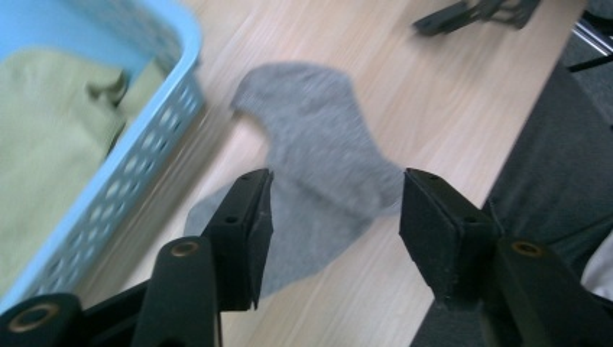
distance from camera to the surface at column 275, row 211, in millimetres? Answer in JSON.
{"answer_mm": 223}
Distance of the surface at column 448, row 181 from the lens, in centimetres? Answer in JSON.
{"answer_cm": 24.6}
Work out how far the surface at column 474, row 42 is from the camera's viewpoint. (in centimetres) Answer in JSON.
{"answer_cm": 25.6}
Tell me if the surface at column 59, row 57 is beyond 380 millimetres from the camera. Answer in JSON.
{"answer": false}
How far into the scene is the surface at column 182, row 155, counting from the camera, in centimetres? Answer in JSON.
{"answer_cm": 21.5}
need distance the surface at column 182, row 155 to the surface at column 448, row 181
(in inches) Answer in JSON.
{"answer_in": 7.9}
